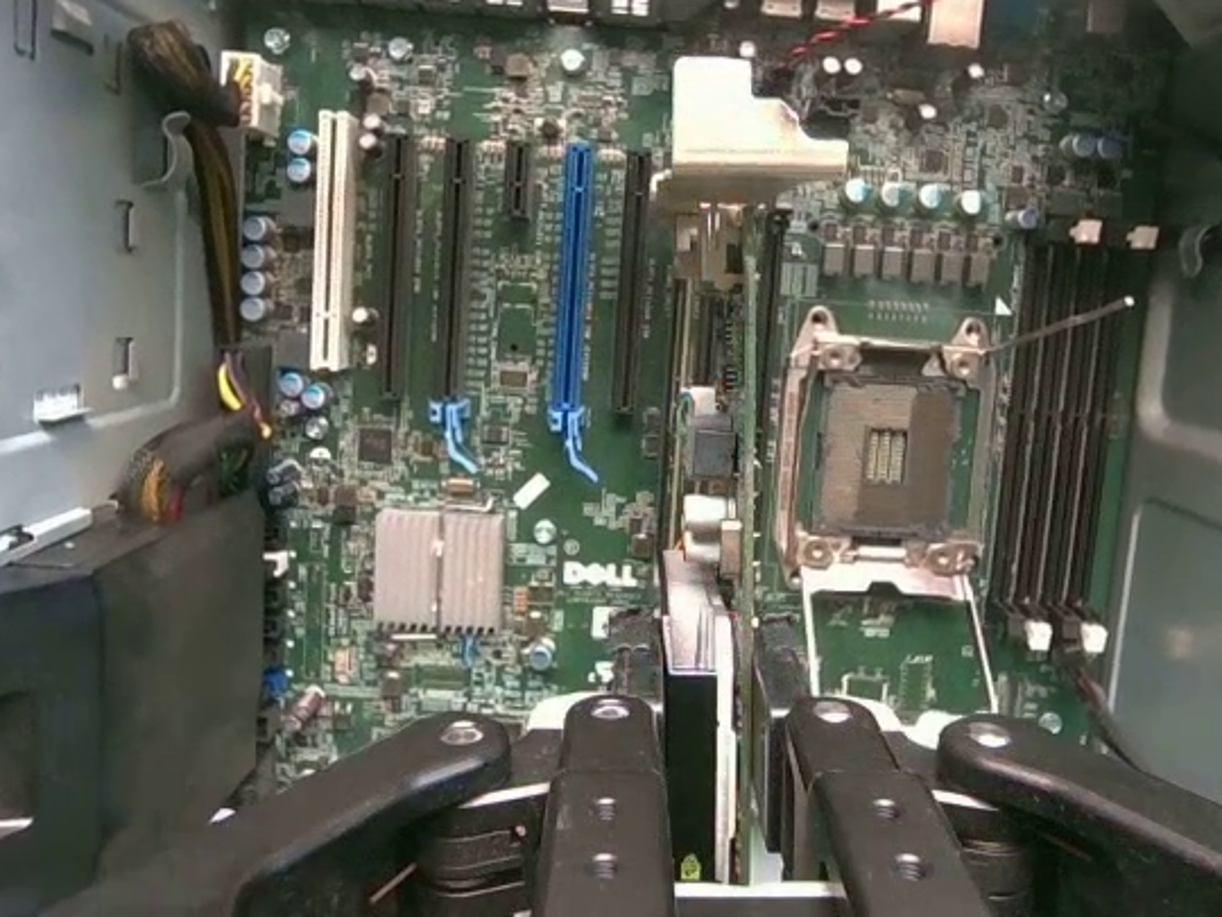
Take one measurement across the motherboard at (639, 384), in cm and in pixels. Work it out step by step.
Actual size ≈ 30.6 cm
Endpoints: (279, 393), (1134, 372)
Size in the image = √((1134 − 279)² + (393 − 372)²) = 855 px
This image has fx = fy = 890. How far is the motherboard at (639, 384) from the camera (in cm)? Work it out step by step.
Distance = focal length × actual size ÷ size in the image = 890 × 30.6 ÷ 855 = 31.9 cm
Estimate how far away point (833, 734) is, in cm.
11.0
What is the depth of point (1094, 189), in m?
0.317
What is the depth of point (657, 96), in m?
0.308
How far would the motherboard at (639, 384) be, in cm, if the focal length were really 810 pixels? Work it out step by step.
Distance = focal length × actual size ÷ size in the image = 810 × 30.6 ÷ 855 = 29.0 cm
